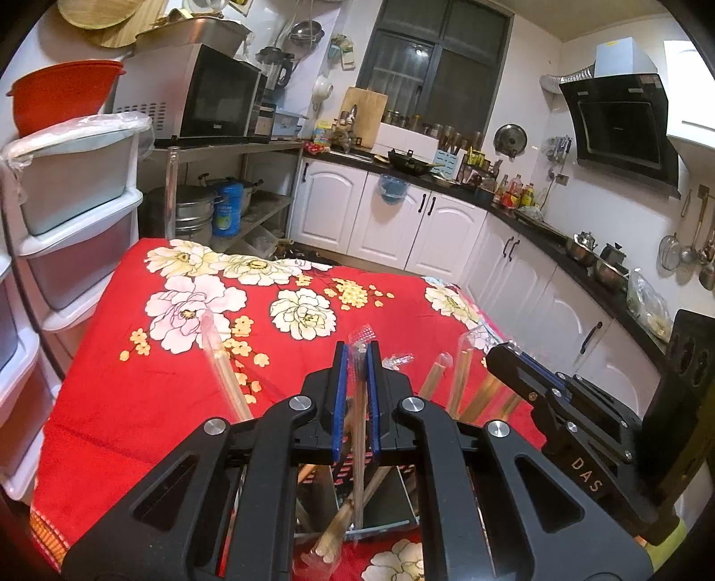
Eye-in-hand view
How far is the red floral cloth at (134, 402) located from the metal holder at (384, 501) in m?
Roughly 0.28 m in a straight line.
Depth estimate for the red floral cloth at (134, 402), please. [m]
Somewhere near 0.22 m.
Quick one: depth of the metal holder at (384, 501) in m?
Maybe 0.16 m.
